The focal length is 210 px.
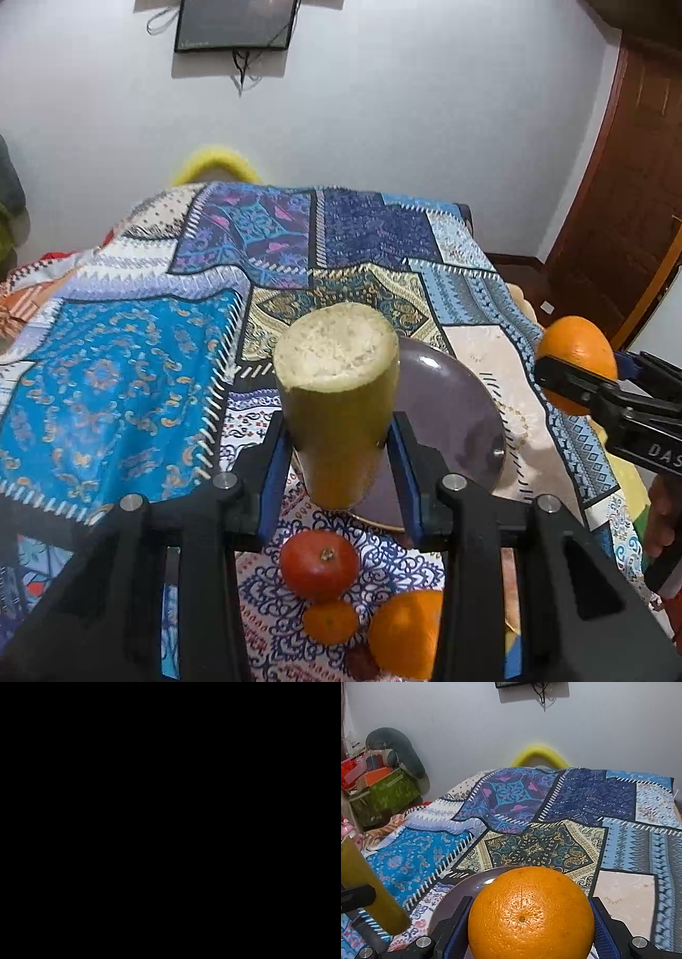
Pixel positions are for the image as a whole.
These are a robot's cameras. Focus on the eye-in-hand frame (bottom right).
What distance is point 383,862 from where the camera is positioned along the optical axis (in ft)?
1.19

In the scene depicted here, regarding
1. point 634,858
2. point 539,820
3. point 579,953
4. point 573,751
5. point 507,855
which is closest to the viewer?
point 579,953

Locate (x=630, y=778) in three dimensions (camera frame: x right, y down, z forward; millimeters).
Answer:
(296, -116, 464)

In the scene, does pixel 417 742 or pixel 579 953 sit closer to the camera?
pixel 579 953

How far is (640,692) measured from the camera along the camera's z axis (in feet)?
2.85

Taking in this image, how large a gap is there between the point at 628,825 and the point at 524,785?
290 mm

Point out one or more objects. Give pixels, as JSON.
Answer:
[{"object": "plate", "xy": [454, 899]}]

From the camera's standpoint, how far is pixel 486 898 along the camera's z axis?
0.10m

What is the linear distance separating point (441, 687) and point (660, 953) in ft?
5.19

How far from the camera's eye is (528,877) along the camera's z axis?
98mm

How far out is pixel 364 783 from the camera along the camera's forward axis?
118.5 cm

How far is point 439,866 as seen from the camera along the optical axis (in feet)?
1.14

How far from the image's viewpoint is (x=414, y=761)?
4.705 ft

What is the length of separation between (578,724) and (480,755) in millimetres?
670

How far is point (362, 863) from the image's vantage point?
0.477 ft

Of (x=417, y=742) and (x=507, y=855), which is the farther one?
(x=417, y=742)

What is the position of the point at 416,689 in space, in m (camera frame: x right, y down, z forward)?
(-0.709, -0.985, 1.204)

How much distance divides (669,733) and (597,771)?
91.2 cm
